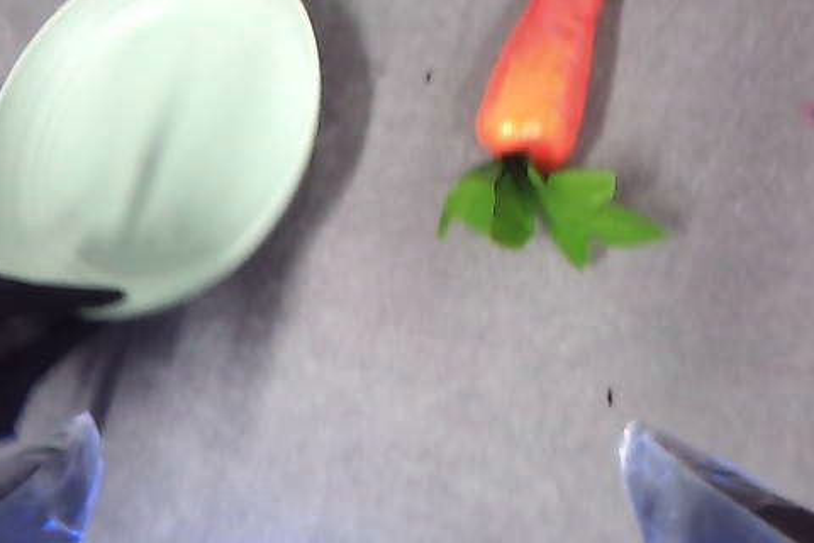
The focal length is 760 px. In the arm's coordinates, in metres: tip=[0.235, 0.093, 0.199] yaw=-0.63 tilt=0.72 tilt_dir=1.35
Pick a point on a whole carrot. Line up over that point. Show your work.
Whole carrot: at (531, 111)
Spot straight below the gripper: (519, 487)
Error right in the picture ~ 0.017 m
Error up in the picture ~ 0.141 m
Picture right, in the arm's axes = (cos(yaw), sin(yaw)) = (cos(-0.63), sin(-0.63)) = (0.808, -0.589)
Picture up, in the arm's axes = (-sin(yaw), cos(yaw)) = (0.589, 0.808)
Move = error right * picture right + error up * picture up = 0.017 * (0.808, -0.589) + 0.141 * (0.589, 0.808) = (0.097, 0.104) m
Goal = tip + move = (0.235, 0.093) + (0.097, 0.104) = (0.332, 0.197) m
Length of the move = sqrt(0.097**2 + 0.104**2) = 0.142 m
Already lined up (within 0.02 m)? 0.142 >= 0.02, so no
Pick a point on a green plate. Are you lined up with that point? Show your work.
Green plate: at (151, 133)
Spot straight below the gripper: (519, 487)
Error right in the picture ~ -0.185 m
Error up in the picture ~ 0.184 m
Picture right, in the arm's axes = (cos(yaw), sin(yaw)) = (cos(-0.63), sin(-0.63)) = (0.808, -0.589)
Picture up, in the arm's axes = (-sin(yaw), cos(yaw)) = (0.589, 0.808)
Move = error right * picture right + error up * picture up = -0.185 * (0.808, -0.589) + 0.184 * (0.589, 0.808) = (-0.041, 0.258) m
Goal = tip + move = (0.235, 0.093) + (-0.041, 0.258) = (0.194, 0.351) m
Length of the move = sqrt((-0.041)**2 + 0.258**2) = 0.261 m
Lined up (within 0.02 m)? 0.261 >= 0.02, so no
